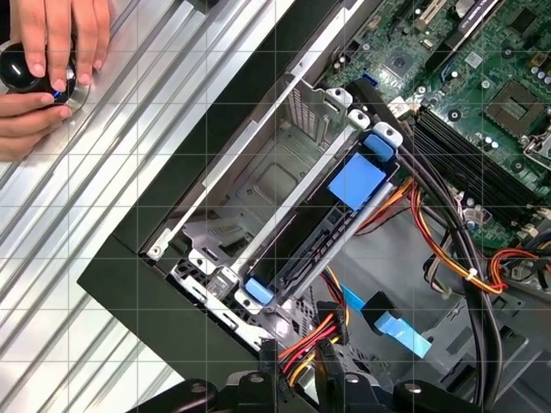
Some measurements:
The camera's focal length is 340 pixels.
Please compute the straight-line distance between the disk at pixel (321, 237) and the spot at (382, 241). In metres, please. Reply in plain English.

About 0.167 m apart.

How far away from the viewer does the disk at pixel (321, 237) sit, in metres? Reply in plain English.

Maybe 0.195 m.

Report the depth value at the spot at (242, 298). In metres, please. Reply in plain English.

Roughly 0.194 m.

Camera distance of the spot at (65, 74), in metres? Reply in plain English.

About 0.335 m.

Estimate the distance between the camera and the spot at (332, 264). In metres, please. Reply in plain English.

About 0.345 m.

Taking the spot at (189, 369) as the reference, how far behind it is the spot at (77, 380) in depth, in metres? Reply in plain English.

By about 0.192 m.

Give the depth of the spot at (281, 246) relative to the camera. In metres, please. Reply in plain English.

Looks like 0.197 m.

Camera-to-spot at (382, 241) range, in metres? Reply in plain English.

It's roughly 0.341 m from the lens.

